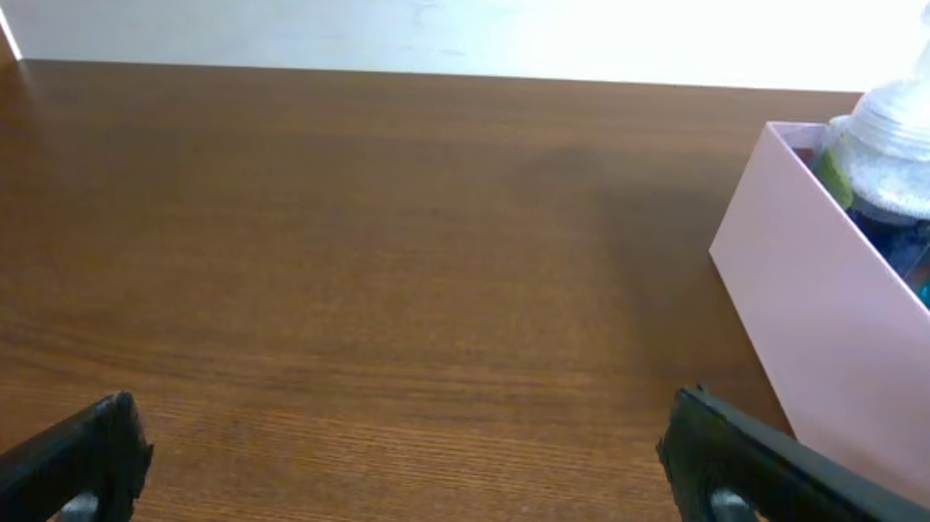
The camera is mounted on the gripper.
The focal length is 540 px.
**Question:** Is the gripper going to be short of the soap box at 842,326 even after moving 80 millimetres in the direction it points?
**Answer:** yes

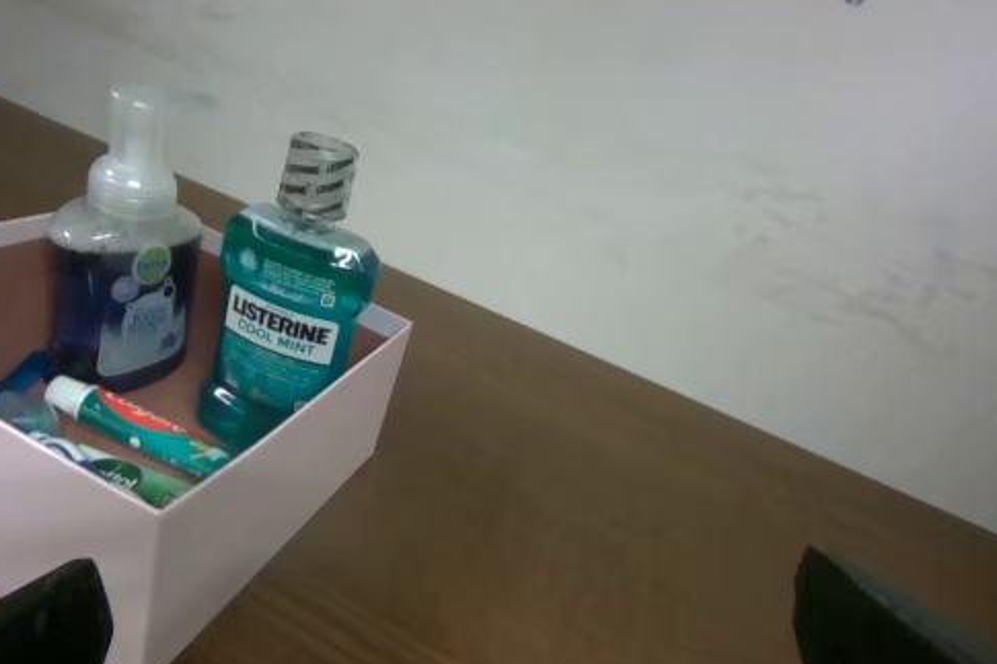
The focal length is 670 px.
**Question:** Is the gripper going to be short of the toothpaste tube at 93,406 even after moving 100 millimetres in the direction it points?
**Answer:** yes

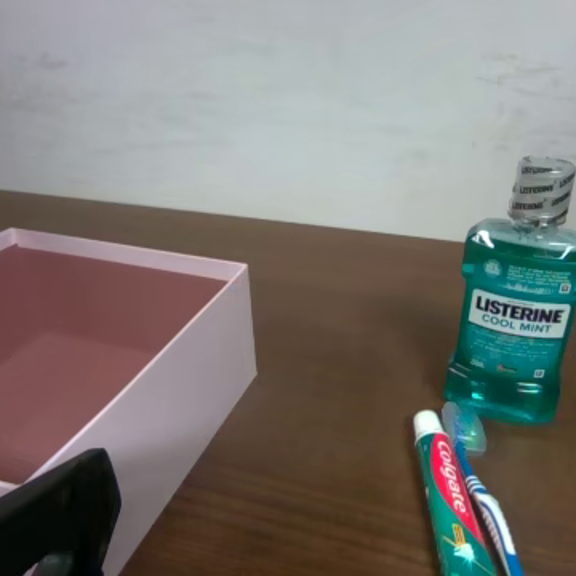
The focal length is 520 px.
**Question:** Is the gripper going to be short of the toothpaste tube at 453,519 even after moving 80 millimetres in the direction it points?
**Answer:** yes

